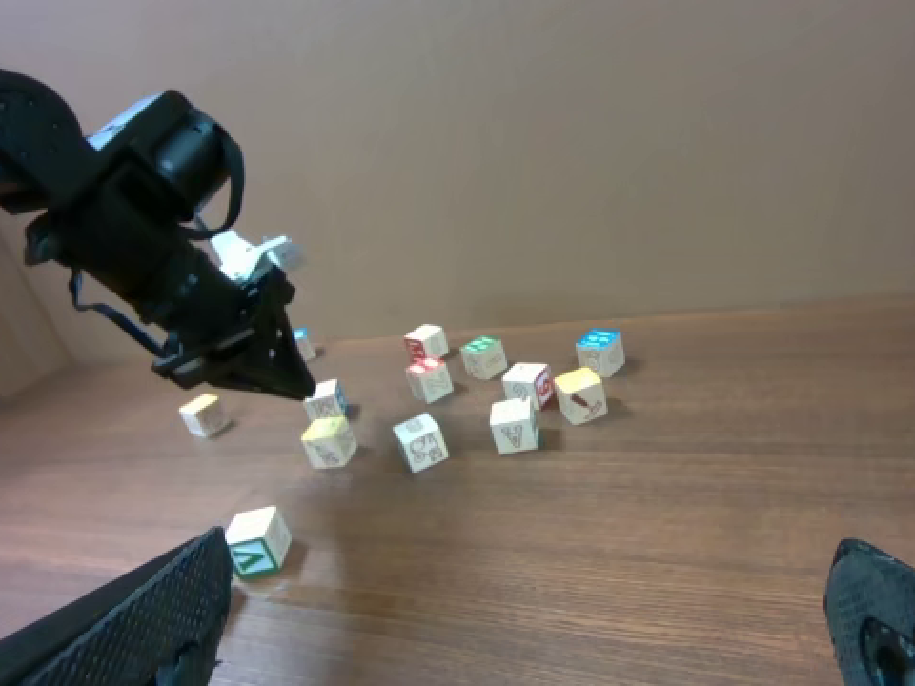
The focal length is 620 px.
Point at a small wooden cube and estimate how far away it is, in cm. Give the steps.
Position in the image: (330, 444)
Edges: (321, 420), (338, 466)
Span in pixels = √((338 − 321)² + (466 − 420)²) = 49 px
Physical span ≈ 4.0 cm
Depth = focal length × physical span ÷ span in pixels = 620 × 4.0 ÷ 49 = 50.6 cm
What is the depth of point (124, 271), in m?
0.372
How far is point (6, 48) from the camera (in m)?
0.713
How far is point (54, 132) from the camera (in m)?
0.327
